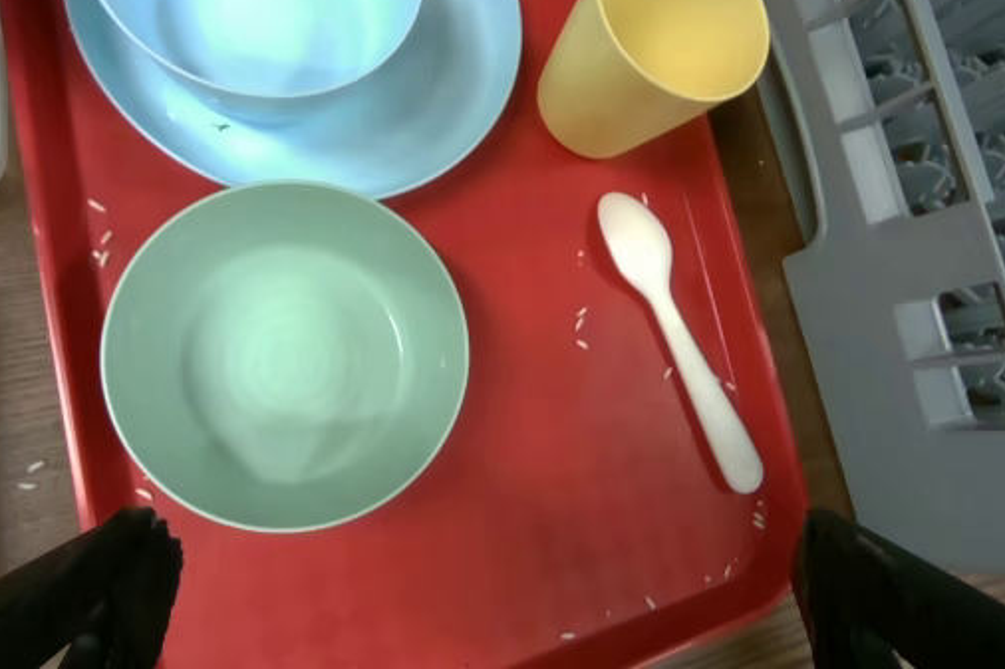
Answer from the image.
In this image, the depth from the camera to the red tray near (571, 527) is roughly 28.3 cm.
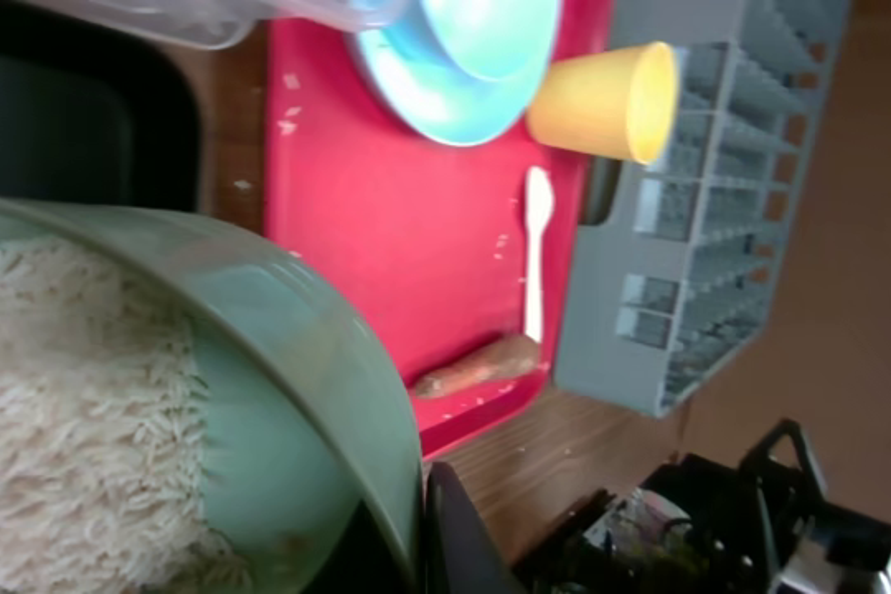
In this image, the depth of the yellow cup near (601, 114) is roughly 34.2 cm.
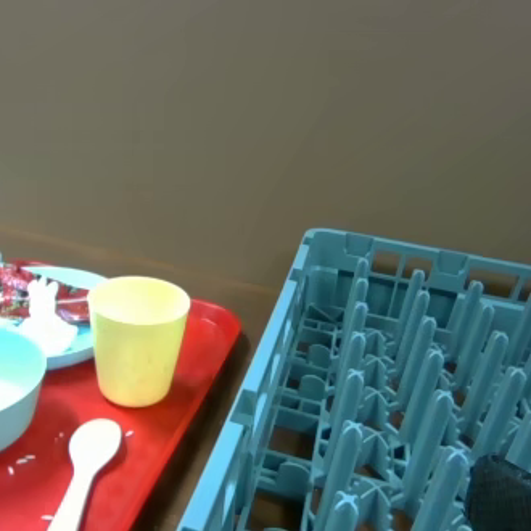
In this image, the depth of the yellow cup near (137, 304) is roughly 41.5 cm.
